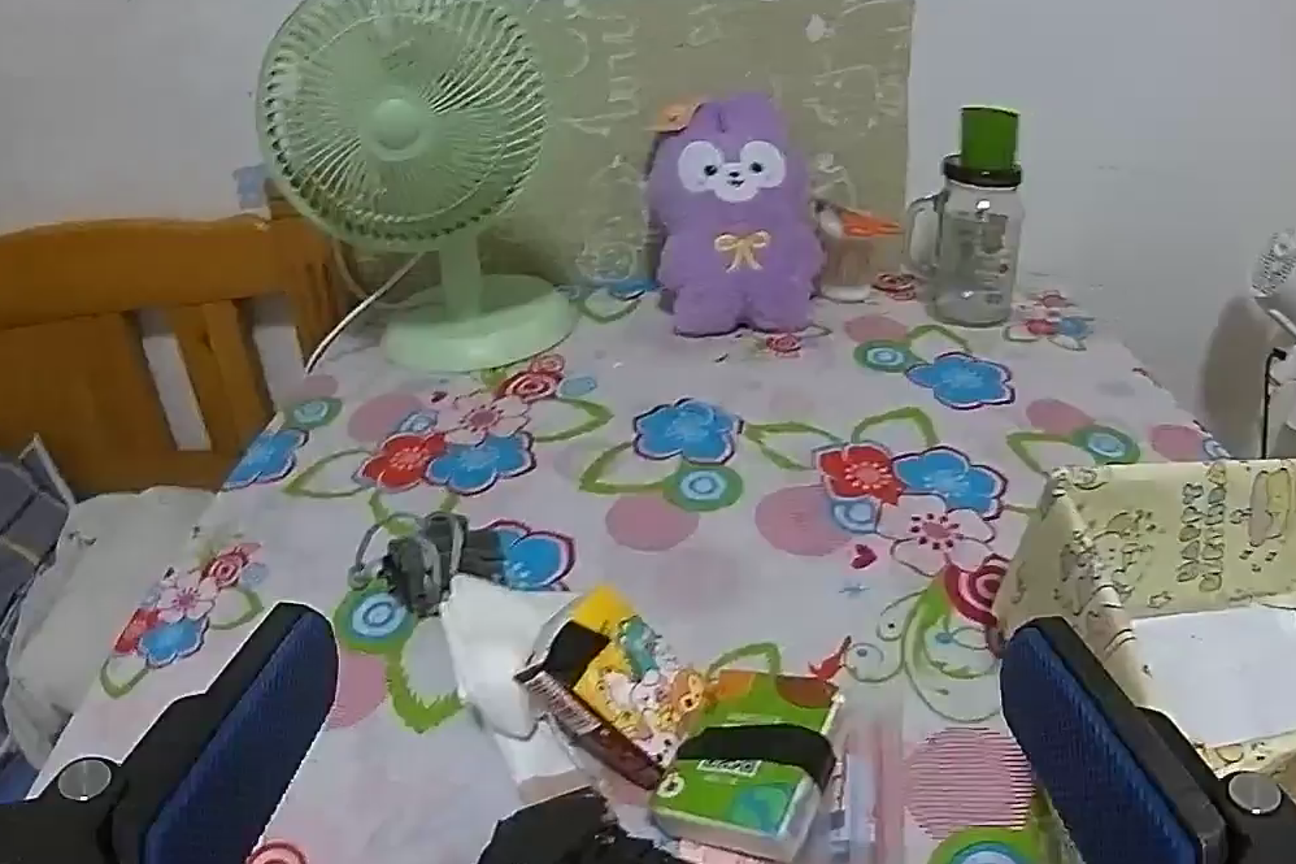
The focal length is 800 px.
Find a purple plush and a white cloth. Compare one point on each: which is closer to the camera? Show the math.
Purple plush: pixel (739, 222), depth ≈ 64.9 cm
White cloth: pixel (492, 651), depth ≈ 30.0 cm
Comparison: 30.0 < 64.9
Closer: white cloth
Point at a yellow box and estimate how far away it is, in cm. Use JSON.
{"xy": [1197, 554], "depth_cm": 31.1}
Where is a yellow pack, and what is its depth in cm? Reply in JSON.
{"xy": [626, 645], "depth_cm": 30.0}
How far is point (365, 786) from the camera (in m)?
0.292
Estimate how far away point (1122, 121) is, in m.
0.723
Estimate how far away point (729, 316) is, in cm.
66.3
